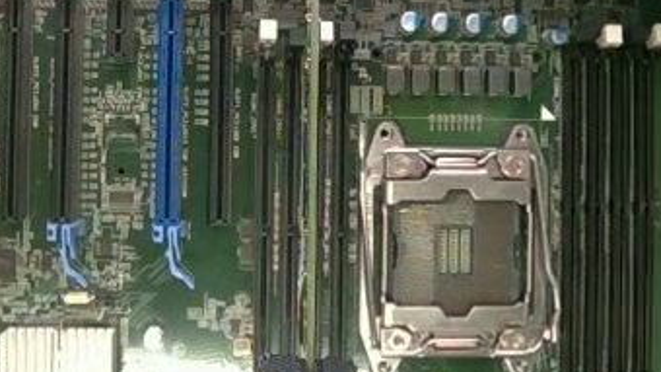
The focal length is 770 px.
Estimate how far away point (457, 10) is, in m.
0.314
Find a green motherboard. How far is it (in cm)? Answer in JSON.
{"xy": [424, 28], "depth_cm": 31.4}
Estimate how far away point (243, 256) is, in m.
0.309
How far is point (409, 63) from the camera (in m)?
0.313
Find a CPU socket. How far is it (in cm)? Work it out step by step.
Pixel: (459, 283)
Edges: (446, 148), (465, 354)
Size in pixels = √((465 - 446)² + (354 - 148)²) = 207 px
Actual size ≈ 8.3 cm
Depth = focal length · actual size / size in pixels = 770 · 8.3 / 207 = 30.9 cm
